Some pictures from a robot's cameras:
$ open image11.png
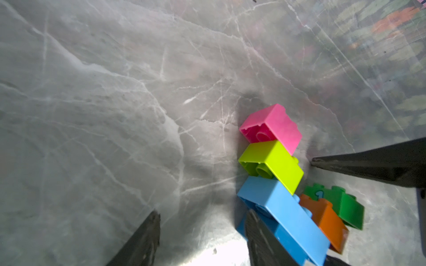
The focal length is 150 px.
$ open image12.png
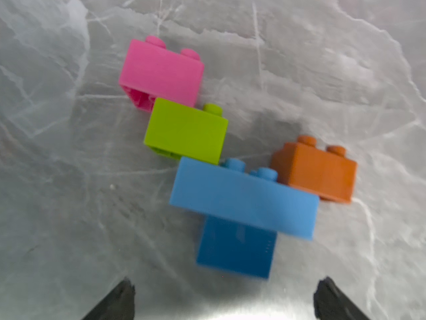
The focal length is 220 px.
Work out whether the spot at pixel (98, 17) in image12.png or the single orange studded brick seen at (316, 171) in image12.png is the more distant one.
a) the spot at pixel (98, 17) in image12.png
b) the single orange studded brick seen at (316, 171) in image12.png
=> a)
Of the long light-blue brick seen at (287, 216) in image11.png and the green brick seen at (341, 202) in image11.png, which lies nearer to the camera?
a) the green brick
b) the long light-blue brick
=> b)
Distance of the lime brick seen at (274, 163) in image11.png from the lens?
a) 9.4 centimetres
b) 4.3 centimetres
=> a)
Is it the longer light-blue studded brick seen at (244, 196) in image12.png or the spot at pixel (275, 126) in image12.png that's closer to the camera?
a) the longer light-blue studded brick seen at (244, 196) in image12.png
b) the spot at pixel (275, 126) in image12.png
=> a)
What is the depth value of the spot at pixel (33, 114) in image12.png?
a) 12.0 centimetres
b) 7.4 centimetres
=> a)
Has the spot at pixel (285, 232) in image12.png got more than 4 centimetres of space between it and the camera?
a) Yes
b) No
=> a)
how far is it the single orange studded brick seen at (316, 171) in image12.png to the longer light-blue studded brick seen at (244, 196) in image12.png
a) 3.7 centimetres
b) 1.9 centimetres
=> a)
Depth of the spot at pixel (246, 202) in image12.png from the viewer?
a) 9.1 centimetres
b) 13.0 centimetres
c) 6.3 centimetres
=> a)
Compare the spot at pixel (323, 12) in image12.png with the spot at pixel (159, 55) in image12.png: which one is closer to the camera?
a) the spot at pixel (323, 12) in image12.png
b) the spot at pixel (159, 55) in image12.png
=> b)
